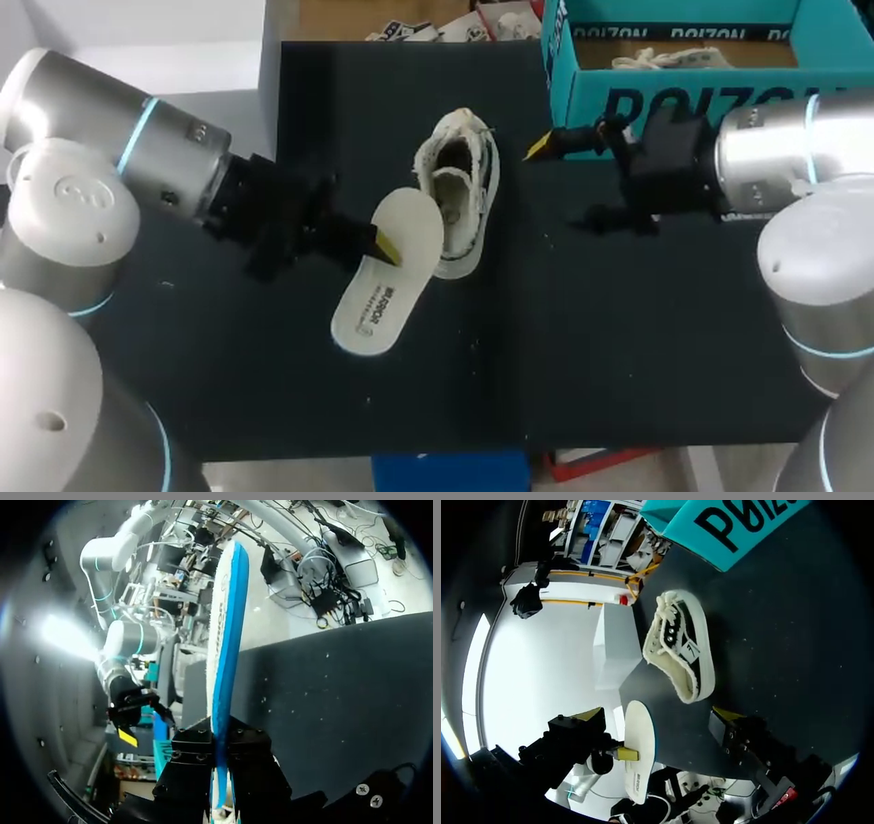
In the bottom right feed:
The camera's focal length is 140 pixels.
Width across the shoe at pixel (x=681, y=645), please. Answer in millimetres. No need to be exact. -> 138 mm.
I want to know how far the shoe at pixel (x=681, y=645) is from the camera. Answer in millimetres. No need to be exact. -> 253 mm.
